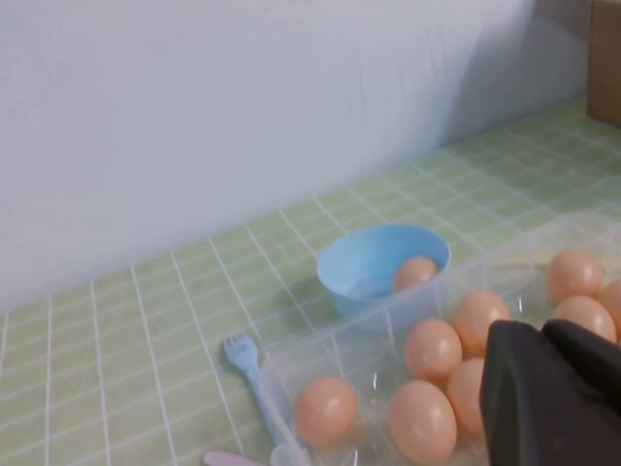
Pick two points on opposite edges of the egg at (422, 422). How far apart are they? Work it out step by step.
Physical size ~ 4.2 cm
Endpoints: (389, 422), (455, 422)
Apparent size = 455 - 389 = 66 px
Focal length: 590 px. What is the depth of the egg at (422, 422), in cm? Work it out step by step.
Distance from the camera = focal length * physical size / apparent size = 590 * 4.2 / 66 = 37.5 cm
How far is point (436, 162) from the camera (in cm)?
77.9
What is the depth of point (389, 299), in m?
0.460
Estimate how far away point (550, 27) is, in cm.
80.2
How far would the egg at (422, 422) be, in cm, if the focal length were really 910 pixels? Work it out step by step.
Distance from the camera = focal length * physical size / apparent size = 910 * 4.2 / 66 = 57.9 cm
